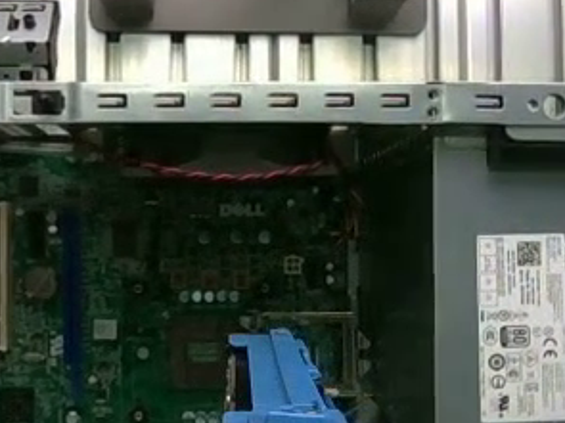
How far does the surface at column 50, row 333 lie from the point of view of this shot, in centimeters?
43.5 centimeters
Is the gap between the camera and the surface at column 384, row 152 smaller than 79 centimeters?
yes
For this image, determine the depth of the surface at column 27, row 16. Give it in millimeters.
326 millimeters
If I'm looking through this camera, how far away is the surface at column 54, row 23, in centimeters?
33.5 centimeters
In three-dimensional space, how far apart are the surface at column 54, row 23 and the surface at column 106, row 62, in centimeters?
12.3 centimeters
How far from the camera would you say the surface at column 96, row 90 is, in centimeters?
28.9 centimeters
